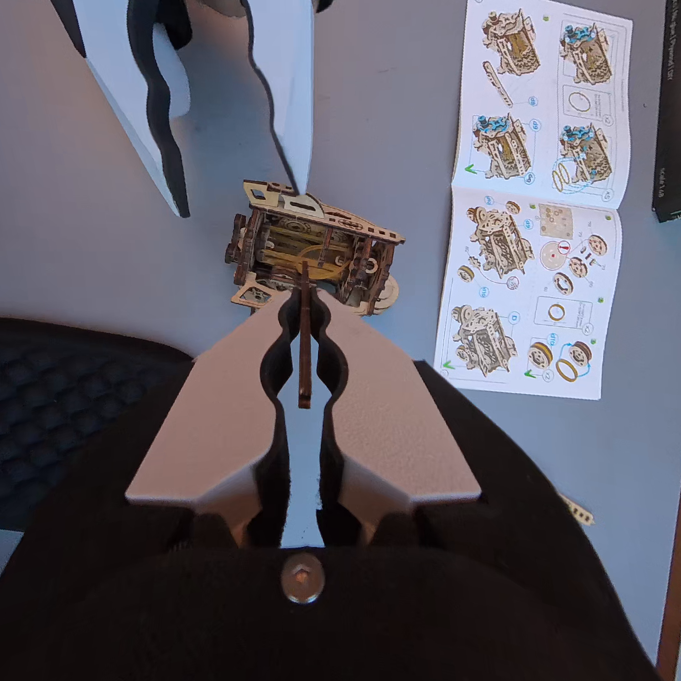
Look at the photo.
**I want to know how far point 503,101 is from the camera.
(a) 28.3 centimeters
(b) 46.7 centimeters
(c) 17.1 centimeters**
a

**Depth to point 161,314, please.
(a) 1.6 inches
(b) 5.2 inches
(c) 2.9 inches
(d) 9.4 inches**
d

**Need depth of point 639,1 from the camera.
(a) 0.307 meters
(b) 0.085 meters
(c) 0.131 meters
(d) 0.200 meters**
a

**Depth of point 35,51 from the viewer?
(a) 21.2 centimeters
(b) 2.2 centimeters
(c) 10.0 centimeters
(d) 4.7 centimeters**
a

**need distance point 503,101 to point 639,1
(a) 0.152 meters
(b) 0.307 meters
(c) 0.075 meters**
a

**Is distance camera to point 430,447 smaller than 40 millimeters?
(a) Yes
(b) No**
b

